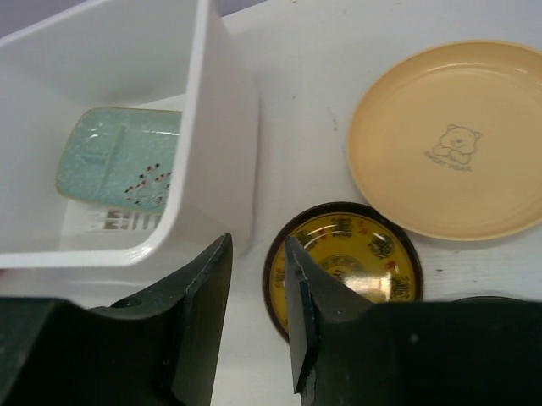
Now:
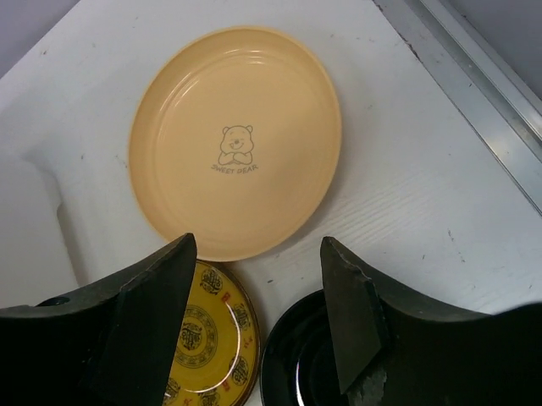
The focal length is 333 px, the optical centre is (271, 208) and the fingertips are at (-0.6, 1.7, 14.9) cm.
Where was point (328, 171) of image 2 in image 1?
out of view
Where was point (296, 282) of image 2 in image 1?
[467, 282]
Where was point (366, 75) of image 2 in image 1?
out of view
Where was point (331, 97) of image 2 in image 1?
out of view
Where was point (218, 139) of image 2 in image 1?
[441, 132]
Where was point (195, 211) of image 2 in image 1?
[390, 181]
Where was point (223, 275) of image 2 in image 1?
[399, 244]
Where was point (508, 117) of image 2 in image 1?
out of view
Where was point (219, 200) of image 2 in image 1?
[419, 182]
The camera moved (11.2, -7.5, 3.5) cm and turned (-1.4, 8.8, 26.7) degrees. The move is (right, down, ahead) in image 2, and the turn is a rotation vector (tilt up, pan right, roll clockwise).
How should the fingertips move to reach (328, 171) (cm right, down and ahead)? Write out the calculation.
In image 1: out of view, so can't triangulate
Estimated depth ≈ 25.5 cm
Right of the camera = (x − centre x) × depth / focal length = (328 − 271) × 25.5 / 333 = 4.4 cm
Down from the camera = (y − centre y) × depth / focal length = (171 − 208) × 25.5 / 333 = -2.8 cm
Offset = (right, down, depth) − fingertips = (4.4, -2.8, 25.5) − (-0.6, 1.7, 14.9) = (5.0, -4.5, 10.6) cm
Between the fingers? no
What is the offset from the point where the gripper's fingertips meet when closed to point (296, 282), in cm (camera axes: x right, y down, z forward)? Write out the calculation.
In image 1: (467, 282)
Lens distortion: small
With the camera's turn undone = (467, 282) rotated by (1.4, -8.8, -26.7) degrees = (414, 191)
Parallax in x = 414 − 296 = 118 px
Pixels from centre = 414 − 271 = 143 px
Depth = (focal length × move right − pixels from centre × move ahead) / parallax = (333 × 11.2 − 143 × 3.5) / 118 = (3729.6 − 500.5) / 118 = 3229.1 / 118 = 27.4 cm
Right of the camera = (x − centre x) × depth / focal length = (296 − 271) × 27.4 / 333 = 2.1 cm
Down from the camera = (y − centre y) × depth / focal length = (282 − 208) × 27.4 / 333 = 6.1 cm
Offset = (right, down, depth) − fingertips = (2.1, 6.1, 27.4) − (-0.6, 1.7, 14.9) = (2.7, 4.4, 12.5) cm
Between the fingers? no
